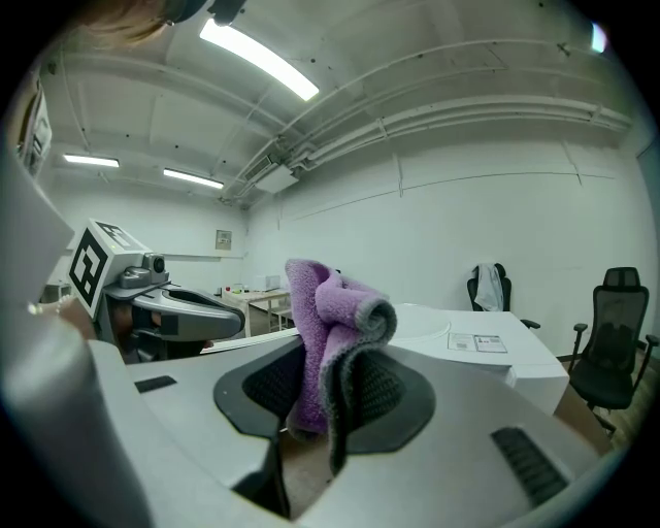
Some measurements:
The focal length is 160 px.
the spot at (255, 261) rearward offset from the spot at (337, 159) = 154 cm
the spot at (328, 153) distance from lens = 200 cm
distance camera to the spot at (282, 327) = 264 cm
